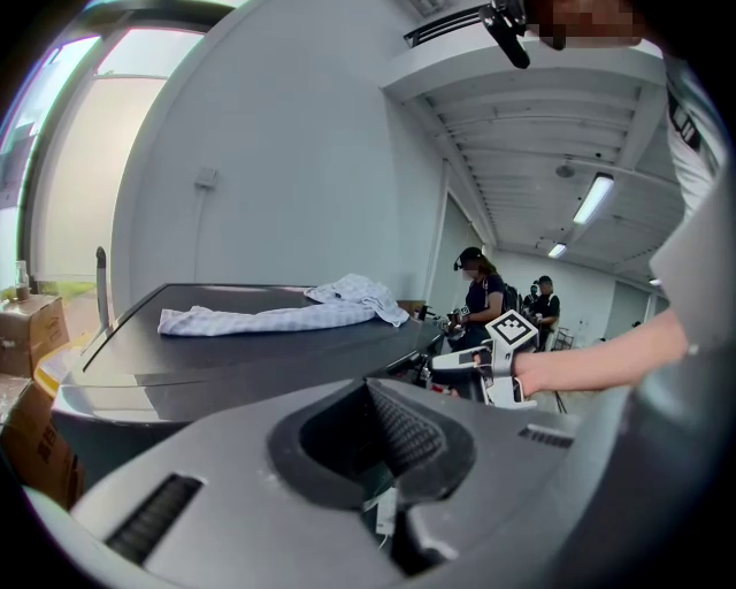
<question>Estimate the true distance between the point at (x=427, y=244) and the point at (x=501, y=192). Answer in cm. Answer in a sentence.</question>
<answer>The vector from the point at (x=427, y=244) to the point at (x=501, y=192) has a length of 187.4 centimetres.</answer>
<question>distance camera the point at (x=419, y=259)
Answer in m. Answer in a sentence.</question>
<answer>The camera sees the point at (x=419, y=259) at a depth of 1.639 metres.</answer>
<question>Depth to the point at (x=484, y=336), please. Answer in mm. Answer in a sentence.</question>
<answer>The distance from the camera to the point at (x=484, y=336) is 1155 millimetres.</answer>
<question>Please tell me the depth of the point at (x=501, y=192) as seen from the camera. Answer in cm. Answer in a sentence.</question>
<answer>In camera coordinates, the point at (x=501, y=192) has a depth of 206.4 centimetres.</answer>
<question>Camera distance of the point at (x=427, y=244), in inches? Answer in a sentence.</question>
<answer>In camera coordinates, the point at (x=427, y=244) has a depth of 66.4 inches.</answer>
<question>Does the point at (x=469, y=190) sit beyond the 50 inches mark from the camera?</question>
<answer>Yes.</answer>
